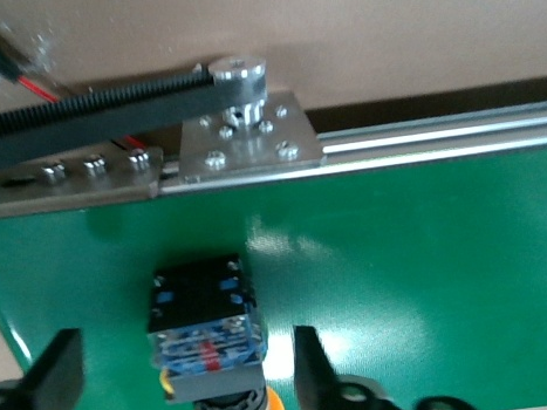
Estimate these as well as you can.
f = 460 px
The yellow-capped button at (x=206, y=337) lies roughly 0.9 inches from the fingertips.
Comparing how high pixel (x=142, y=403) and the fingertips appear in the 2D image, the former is lower.
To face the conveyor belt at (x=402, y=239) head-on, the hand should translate 3.0 inches right and 1.5 inches up.
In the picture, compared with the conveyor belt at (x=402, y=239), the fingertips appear lower.
